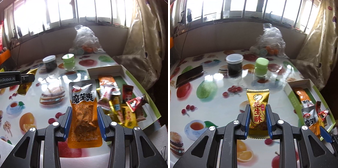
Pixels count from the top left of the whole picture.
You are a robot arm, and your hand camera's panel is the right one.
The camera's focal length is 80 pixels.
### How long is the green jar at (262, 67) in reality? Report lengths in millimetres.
80 millimetres

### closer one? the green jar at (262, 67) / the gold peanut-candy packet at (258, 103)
the gold peanut-candy packet

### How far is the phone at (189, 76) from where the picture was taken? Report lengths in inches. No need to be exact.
10 inches

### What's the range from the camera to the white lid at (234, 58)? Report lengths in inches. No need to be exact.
12 inches

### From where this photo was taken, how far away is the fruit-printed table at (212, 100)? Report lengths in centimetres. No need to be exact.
22 centimetres

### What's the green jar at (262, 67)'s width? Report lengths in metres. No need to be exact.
0.05 metres

